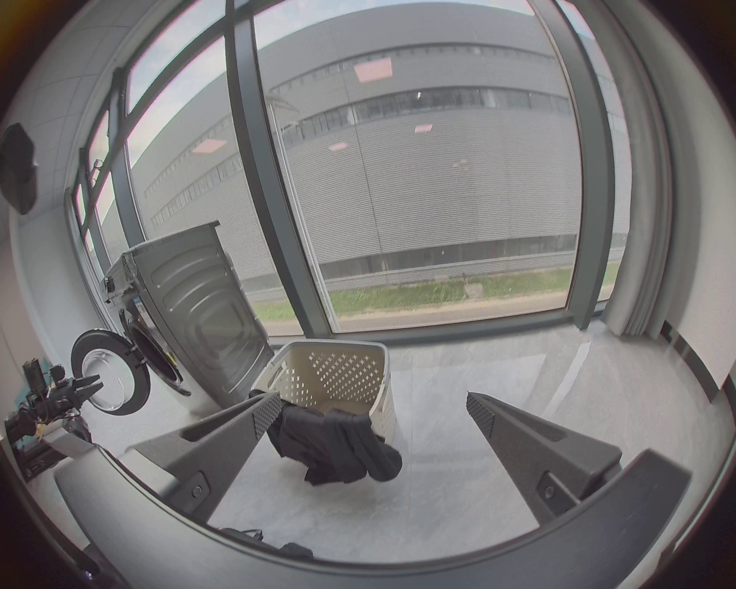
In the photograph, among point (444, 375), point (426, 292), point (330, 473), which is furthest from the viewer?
point (426, 292)

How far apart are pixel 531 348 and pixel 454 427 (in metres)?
0.575

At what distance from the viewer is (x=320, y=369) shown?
28.23 inches

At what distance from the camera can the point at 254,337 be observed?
81.7cm

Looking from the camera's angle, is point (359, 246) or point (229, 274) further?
point (359, 246)

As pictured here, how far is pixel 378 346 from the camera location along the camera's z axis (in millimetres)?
571

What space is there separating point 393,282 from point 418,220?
31.9cm

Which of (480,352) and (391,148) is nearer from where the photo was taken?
(391,148)

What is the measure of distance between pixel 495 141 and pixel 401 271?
0.717 meters

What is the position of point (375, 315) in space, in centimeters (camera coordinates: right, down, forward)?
(4.2, 11.3, 107.6)

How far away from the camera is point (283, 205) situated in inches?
32.40

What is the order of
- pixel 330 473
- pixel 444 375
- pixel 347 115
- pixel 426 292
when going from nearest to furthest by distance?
pixel 330 473, pixel 347 115, pixel 444 375, pixel 426 292

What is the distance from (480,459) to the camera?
472 millimetres

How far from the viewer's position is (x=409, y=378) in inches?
33.84

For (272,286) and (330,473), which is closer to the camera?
(330,473)

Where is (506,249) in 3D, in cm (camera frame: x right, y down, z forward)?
(64.6, -21.1, 80.8)

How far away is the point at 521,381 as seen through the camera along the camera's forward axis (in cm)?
67.0

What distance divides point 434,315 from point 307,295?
26.15 inches

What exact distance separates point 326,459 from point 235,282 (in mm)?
746

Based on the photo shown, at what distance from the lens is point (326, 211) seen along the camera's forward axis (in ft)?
2.797

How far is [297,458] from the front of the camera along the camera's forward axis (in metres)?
0.488

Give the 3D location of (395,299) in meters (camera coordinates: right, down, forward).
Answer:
(0.138, 0.028, 1.016)

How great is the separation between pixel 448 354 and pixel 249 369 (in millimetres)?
930
